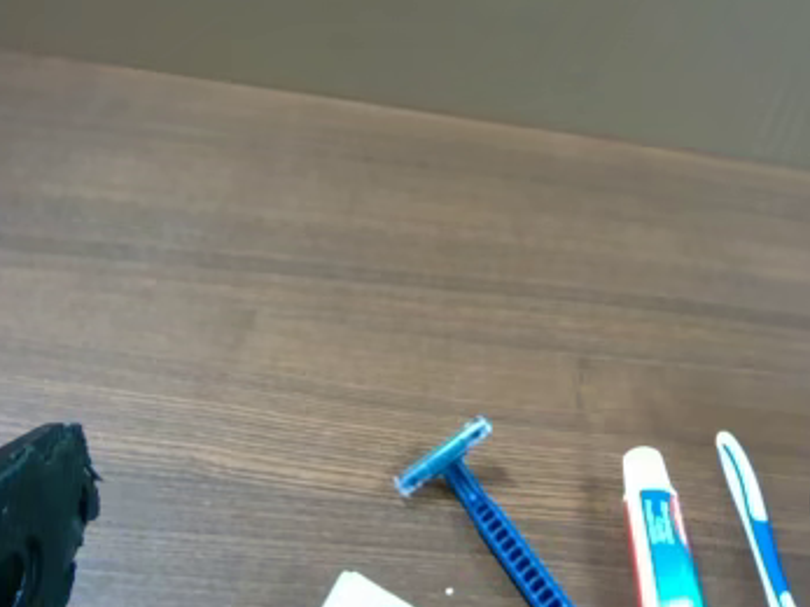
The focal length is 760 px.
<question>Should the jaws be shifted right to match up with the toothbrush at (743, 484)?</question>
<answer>yes</answer>
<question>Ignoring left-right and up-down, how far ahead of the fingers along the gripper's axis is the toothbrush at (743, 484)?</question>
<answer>about 6.2 in</answer>
